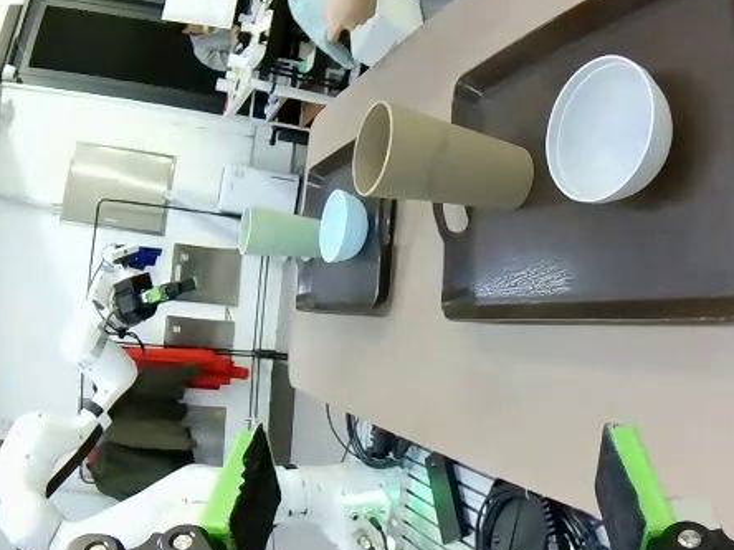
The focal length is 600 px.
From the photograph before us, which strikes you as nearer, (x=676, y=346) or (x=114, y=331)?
(x=676, y=346)

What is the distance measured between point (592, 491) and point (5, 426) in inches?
168.32

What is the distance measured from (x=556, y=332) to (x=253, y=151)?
4.156 m

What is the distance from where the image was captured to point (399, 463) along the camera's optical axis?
1.054 metres

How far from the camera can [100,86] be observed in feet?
12.856

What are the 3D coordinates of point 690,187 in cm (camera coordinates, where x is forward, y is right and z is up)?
(39.0, 23.4, 6.4)

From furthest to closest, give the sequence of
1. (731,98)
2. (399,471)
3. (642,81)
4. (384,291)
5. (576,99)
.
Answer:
(399,471)
(384,291)
(576,99)
(642,81)
(731,98)

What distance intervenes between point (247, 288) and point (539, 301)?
400.3 centimetres

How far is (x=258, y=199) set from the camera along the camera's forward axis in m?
4.447

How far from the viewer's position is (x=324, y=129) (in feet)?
3.983

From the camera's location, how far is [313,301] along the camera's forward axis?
1138 mm

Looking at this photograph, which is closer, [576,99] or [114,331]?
[576,99]

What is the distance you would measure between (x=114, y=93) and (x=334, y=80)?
1.760 meters

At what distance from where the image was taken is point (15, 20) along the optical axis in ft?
11.790

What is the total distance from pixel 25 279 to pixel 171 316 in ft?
3.600

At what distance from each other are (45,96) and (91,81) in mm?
361

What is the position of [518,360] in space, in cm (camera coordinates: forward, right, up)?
(56.7, 14.6, -8.4)

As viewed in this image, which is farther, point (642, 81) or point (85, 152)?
point (85, 152)

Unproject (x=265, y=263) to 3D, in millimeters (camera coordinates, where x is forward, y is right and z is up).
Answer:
(4475, -766, 86)

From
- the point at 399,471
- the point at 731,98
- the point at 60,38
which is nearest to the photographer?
the point at 731,98

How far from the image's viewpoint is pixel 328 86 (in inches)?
131.40

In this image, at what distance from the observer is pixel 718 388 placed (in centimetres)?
35.5

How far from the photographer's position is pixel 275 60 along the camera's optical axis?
3221 mm
